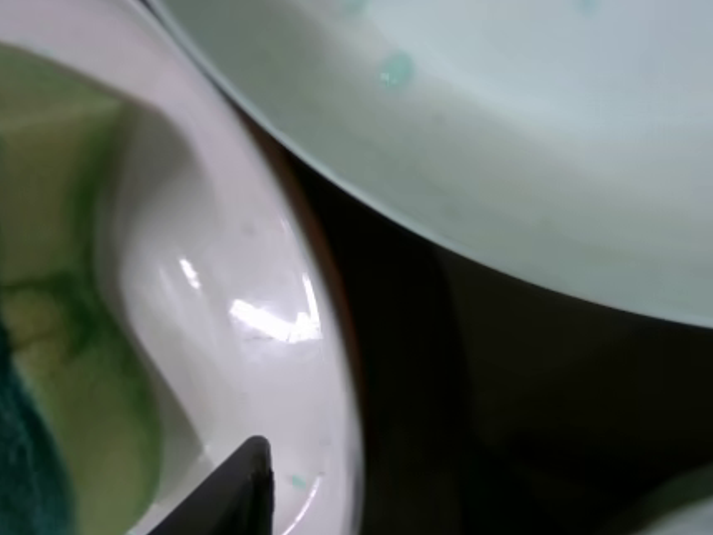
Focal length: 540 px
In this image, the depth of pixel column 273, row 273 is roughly 0.105 metres.
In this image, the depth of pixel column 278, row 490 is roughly 0.119 metres.
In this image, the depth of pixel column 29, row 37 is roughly 0.112 metres.
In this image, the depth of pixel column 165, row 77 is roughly 0.102 metres.
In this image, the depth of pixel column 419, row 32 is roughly 0.081 metres.
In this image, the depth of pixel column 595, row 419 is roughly 0.092 metres.
